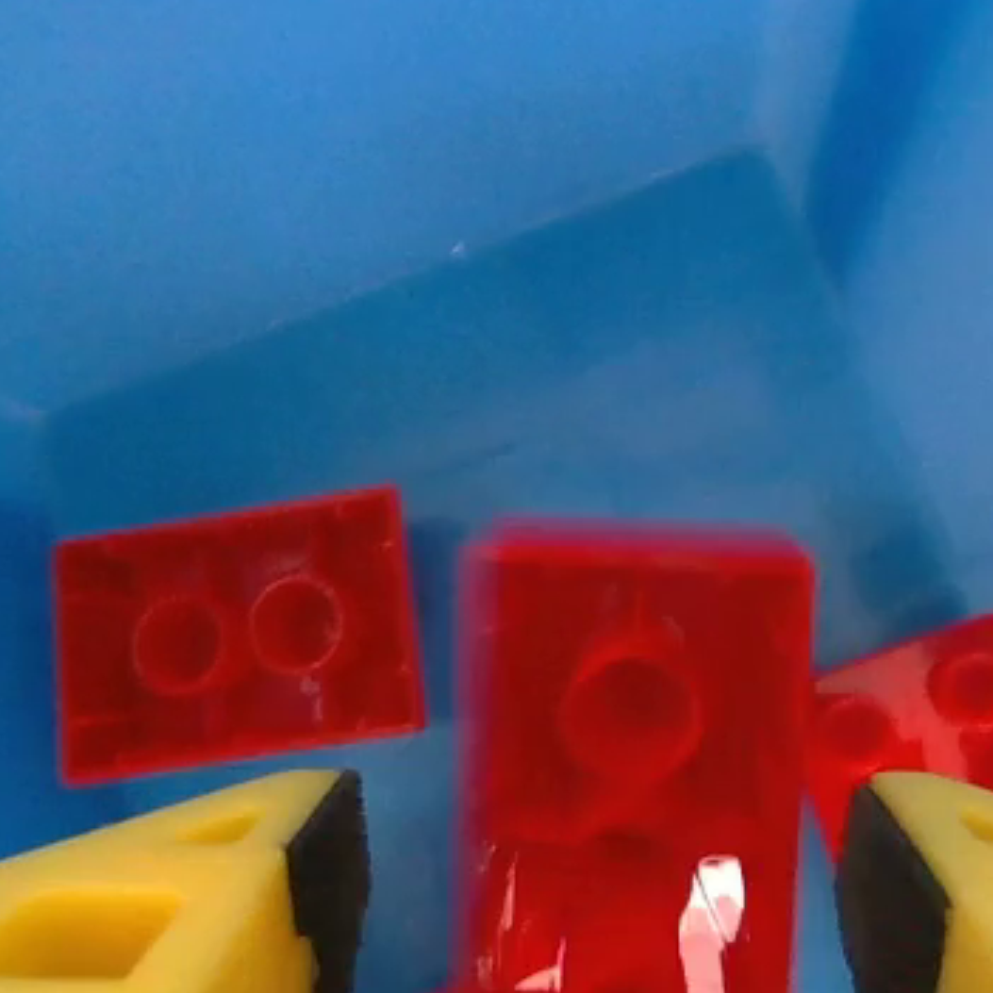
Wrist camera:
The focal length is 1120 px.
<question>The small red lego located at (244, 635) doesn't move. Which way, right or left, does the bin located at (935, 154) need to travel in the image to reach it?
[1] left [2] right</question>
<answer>1</answer>
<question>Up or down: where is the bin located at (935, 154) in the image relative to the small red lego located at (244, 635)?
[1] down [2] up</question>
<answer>2</answer>
